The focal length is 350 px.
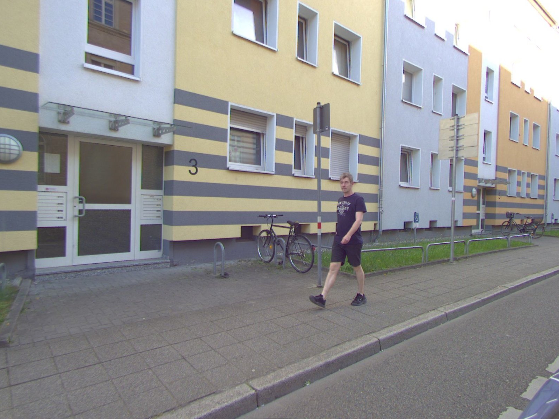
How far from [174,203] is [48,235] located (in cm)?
204

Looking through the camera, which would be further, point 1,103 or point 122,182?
point 122,182

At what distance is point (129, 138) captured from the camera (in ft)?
20.1

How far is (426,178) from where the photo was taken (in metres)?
12.6

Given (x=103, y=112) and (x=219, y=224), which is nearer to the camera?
(x=103, y=112)

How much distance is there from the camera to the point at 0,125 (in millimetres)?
4848

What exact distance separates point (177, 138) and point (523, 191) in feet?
62.2

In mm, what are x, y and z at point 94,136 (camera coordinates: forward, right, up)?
(6016, -3209, 1223)

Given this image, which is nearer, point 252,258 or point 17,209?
point 17,209

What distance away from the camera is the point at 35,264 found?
531 cm

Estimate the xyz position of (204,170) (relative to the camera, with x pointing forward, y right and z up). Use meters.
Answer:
(6.94, -1.50, 0.75)

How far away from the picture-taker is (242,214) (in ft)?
24.7

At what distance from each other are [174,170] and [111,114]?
4.57ft

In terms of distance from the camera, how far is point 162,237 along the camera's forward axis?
22.4 feet

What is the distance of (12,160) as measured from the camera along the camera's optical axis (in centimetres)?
491

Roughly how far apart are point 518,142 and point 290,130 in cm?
1529

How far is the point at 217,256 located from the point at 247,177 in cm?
178

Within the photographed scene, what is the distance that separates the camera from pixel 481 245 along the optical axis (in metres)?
10.8

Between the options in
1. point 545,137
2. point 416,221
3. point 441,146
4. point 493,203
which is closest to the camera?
point 441,146

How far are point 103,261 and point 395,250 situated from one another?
6629 millimetres

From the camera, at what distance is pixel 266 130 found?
824cm

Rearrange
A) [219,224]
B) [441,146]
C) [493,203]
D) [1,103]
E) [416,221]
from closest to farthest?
[1,103], [219,224], [441,146], [416,221], [493,203]

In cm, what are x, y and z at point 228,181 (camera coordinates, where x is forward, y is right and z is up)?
(733, -108, 57)
